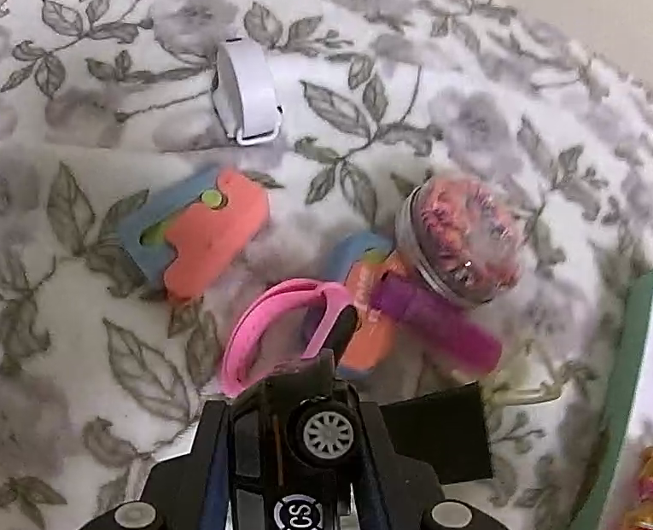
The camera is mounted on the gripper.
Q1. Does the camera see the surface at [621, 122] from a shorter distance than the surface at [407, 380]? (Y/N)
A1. N

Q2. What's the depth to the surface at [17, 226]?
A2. 24.2 centimetres

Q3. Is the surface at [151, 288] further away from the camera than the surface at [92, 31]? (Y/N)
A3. N

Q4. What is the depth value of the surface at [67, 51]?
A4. 29.8 centimetres

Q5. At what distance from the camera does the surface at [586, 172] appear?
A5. 34.1 centimetres

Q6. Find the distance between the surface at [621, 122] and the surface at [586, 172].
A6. 8.8 centimetres

